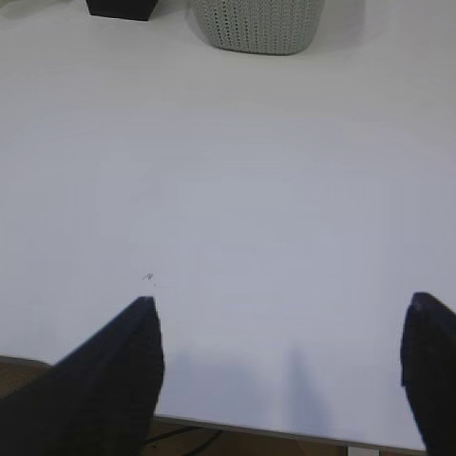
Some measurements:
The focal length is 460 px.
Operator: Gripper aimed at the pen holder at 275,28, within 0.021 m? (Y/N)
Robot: N
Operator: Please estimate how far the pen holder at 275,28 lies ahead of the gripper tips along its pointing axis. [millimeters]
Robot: Approximately 428 mm
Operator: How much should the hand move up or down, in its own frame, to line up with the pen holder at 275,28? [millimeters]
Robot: Up: 43 mm
